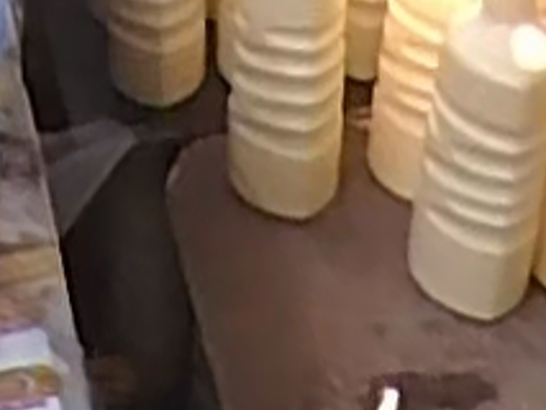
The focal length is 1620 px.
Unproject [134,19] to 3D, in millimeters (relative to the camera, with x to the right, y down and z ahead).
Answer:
(-107, -143, 1246)

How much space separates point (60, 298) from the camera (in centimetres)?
60.0

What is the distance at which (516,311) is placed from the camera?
104.2 centimetres

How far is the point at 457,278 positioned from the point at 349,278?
75 mm

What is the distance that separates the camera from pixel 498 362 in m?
0.995

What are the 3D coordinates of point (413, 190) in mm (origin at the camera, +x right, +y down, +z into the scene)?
(97, -10, 1128)

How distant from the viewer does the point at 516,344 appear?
1016 millimetres

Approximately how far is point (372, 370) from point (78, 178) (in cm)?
21.9

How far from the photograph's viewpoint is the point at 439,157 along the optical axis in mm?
993

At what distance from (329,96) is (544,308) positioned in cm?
19.6

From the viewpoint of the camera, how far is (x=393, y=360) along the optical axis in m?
1.019

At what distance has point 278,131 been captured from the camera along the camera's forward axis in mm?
1099

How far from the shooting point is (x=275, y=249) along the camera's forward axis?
110.1 cm

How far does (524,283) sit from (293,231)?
17.5 centimetres

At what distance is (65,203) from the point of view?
1011 millimetres

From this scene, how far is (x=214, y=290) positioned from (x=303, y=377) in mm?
87

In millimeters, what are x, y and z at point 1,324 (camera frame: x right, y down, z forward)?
(-97, 43, 574)
